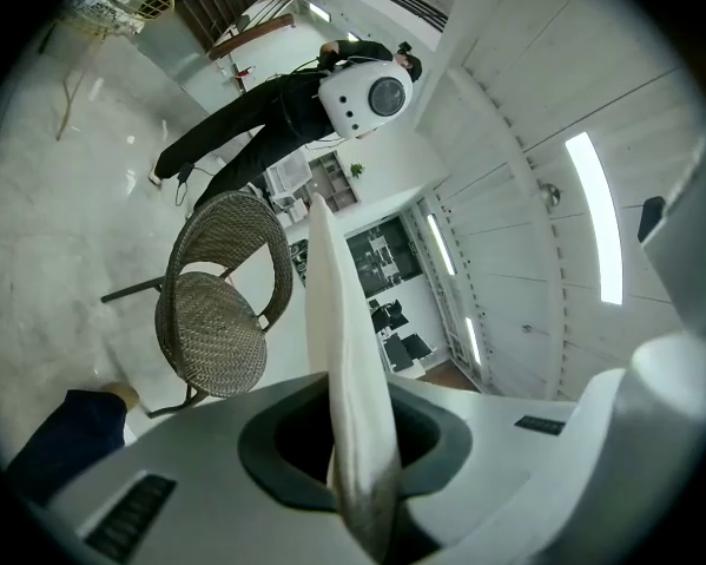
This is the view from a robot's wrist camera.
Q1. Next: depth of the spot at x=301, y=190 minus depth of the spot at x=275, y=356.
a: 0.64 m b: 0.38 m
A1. a

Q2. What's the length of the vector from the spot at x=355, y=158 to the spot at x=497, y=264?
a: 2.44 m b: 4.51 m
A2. a

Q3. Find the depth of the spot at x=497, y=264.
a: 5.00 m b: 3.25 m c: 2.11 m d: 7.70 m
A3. c

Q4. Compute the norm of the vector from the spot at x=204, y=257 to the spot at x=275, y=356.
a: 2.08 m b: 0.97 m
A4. b

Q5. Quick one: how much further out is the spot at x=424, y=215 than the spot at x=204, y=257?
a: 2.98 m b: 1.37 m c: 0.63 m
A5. a

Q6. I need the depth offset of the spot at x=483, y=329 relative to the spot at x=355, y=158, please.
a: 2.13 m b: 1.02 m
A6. b

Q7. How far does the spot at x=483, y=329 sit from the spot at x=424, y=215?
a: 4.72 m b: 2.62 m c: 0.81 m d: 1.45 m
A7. b

